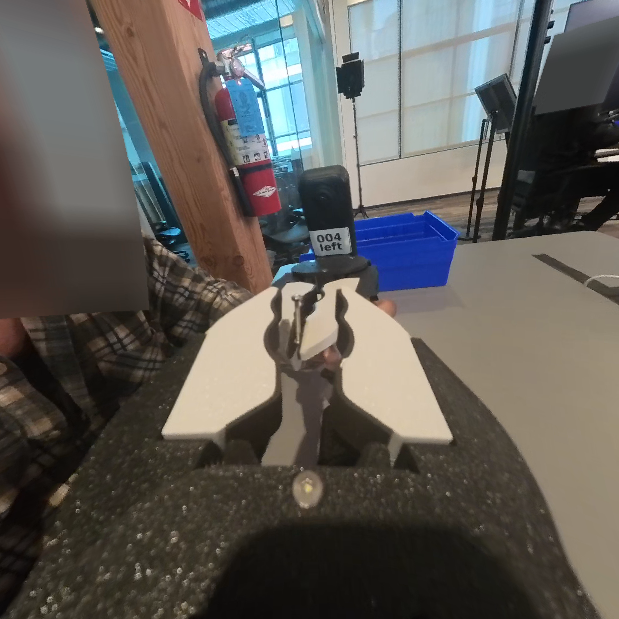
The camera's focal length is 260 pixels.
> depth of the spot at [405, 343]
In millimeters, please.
Close to 91 millimetres.
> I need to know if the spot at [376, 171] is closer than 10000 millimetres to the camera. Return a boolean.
true
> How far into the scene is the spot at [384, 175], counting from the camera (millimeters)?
4571 millimetres or so.
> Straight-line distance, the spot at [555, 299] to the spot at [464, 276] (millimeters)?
Around 147 millimetres, point to point.
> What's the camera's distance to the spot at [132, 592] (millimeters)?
Roughly 38 millimetres.
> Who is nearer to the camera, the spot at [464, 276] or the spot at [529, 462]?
The spot at [529, 462] is closer to the camera.
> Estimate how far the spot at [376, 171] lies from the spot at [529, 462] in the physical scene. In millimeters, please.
Around 5126 millimetres, point to point.
